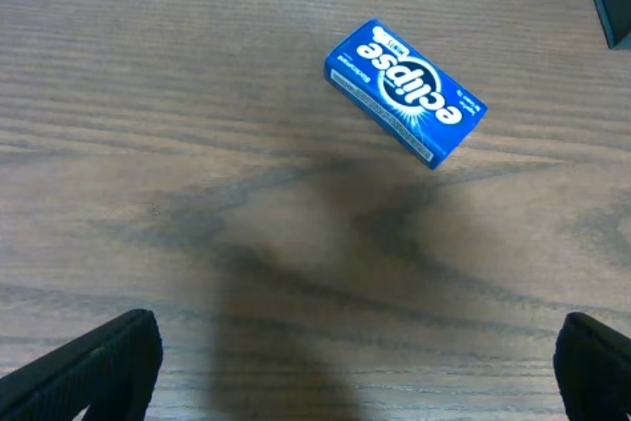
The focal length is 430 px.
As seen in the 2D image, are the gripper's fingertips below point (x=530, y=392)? no
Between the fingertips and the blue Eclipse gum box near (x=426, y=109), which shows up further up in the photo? the blue Eclipse gum box near (x=426, y=109)
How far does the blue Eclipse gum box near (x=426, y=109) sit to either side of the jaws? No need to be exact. right 0.03 m
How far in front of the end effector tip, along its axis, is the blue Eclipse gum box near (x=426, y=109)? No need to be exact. 0.13 m
